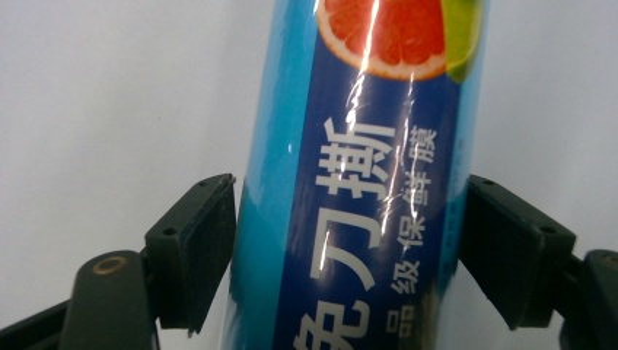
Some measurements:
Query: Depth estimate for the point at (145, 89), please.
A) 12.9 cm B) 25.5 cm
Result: A)
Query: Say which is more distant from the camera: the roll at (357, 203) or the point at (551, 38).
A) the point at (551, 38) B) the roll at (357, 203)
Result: A)
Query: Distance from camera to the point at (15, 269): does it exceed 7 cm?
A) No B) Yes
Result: B)
